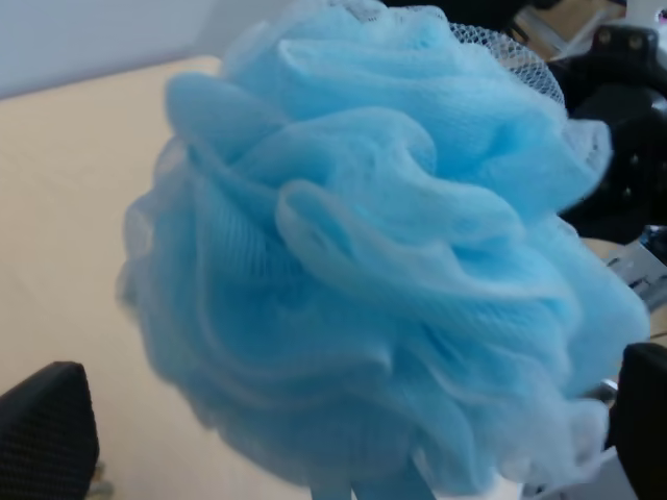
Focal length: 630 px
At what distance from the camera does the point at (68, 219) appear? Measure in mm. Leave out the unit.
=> 511
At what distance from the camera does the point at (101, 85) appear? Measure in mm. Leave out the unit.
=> 639
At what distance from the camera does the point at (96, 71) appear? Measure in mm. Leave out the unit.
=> 647
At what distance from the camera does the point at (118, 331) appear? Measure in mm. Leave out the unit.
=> 470
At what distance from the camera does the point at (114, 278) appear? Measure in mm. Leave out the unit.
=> 498
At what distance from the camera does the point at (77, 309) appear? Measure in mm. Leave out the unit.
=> 464
